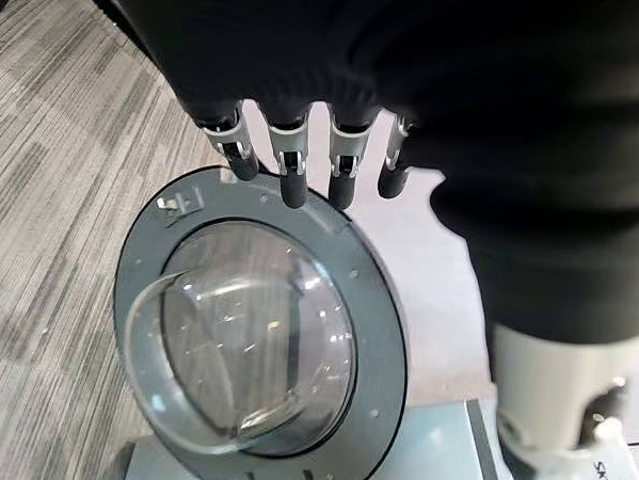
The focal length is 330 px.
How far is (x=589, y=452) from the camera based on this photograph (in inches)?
2.64

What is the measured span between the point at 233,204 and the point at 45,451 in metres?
0.518

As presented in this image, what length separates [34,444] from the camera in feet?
1.639

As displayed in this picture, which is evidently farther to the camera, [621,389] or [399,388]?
[399,388]

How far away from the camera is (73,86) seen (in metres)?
0.775

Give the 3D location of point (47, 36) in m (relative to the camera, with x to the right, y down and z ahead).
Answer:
(-0.594, -0.443, 0.758)

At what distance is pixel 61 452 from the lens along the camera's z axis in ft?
1.717

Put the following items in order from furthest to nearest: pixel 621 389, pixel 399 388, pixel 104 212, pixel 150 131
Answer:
pixel 150 131, pixel 104 212, pixel 399 388, pixel 621 389

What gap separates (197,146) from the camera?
3.499 feet

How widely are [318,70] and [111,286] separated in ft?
2.529

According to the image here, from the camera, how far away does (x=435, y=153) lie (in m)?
0.062

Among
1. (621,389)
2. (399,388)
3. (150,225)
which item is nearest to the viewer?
(621,389)

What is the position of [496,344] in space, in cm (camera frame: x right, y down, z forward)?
(3.6, 2.1, 6.7)

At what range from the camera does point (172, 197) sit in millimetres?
393

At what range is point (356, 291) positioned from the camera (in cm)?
32.2

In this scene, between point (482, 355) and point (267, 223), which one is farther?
point (482, 355)

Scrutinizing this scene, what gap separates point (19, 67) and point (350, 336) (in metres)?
0.839

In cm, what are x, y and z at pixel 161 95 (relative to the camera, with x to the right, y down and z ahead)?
(-45.9, -42.0, 100.8)

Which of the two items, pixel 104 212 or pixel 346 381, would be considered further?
pixel 104 212

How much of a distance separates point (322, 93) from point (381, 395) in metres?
0.314

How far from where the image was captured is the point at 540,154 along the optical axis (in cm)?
4.6

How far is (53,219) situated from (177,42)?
2.460 feet

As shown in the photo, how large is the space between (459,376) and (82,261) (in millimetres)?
857
